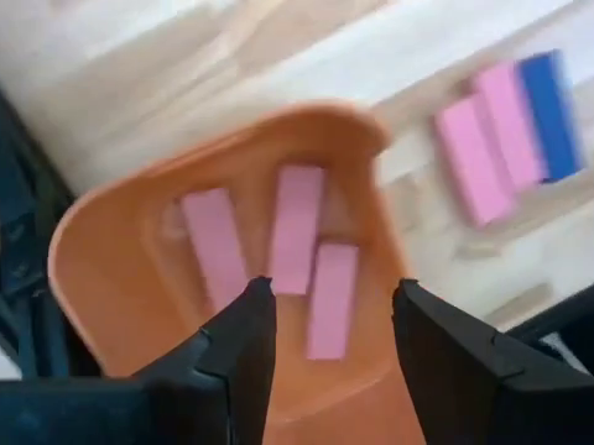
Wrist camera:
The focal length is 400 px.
The forward distance from the fingertips along the approach axis to the bin at <98, 247> is 6.4 cm.
Laterally, the bin at <98, 247> lies away from the gripper tips by 9.9 cm left.
